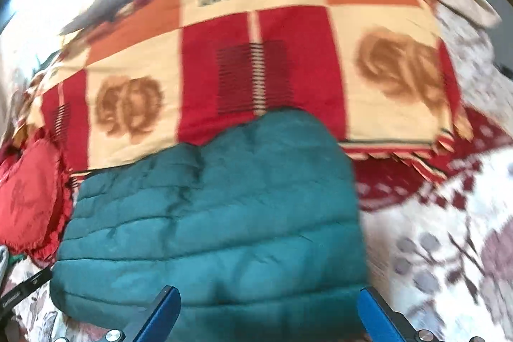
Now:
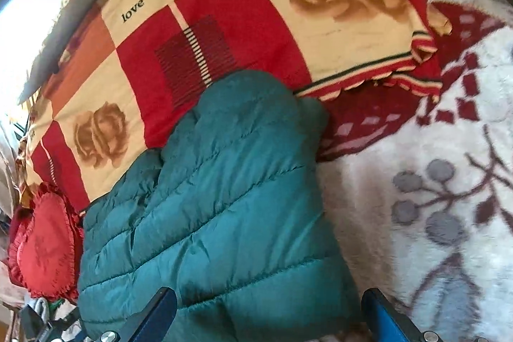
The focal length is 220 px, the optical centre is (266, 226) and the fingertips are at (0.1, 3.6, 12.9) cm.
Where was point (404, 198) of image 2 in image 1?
[401, 256]
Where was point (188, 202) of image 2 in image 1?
[256, 216]
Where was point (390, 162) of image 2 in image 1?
[395, 227]
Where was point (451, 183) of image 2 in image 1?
[434, 252]
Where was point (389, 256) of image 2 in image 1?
[387, 292]
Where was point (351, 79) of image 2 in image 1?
[378, 148]
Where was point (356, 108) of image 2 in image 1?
[373, 173]
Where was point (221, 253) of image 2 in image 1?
[291, 267]
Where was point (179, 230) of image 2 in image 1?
[241, 238]
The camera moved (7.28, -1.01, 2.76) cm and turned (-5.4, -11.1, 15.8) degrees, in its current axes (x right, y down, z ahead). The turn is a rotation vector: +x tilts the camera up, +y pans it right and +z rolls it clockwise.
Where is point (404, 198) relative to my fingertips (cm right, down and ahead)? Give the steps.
Same point in image 1: (401, 256)
Lens distortion: too large to triangulate
Estimated depth ≈ 13.1 cm
Right of the camera ≈ 9.6 cm
Down from the camera ≈ -2.0 cm
From the fingertips = (right, down, depth) − fingertips = (9.6, -2.0, 13.1) − (0.1, 3.6, 12.9) = (9.5, -5.6, 0.2) cm
Between the fingers? no
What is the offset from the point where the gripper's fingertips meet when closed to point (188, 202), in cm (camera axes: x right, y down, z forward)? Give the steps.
Same point in image 1: (256, 216)
Lens distortion: small
Corrected for the turn = (256, 216) rotated by (5.4, 11.1, -15.8) degrees = (293, 192)
Parallax in x = 293 − 188 = 105 px
Pixels from centre = 293 − 266 = 27 px
Depth = (focal length × move right − pixels from centre × move ahead) ÷ parallax = (220 × 7.28 − 27 × 2.76) ÷ 105 = (1601.6 − 74.52) ÷ 105 = 1527.08 ÷ 105 = 14.5 cm
Right of the camera ≈ -5.4 cm
Down from the camera ≈ -1.7 cm
From the fingertips = (right, down, depth) − fingertips = (-5.4, -1.7, 14.5) − (0.1, 3.6, 12.9) = (-5.5, -5.3, 1.6) cm
Between the fingers? no
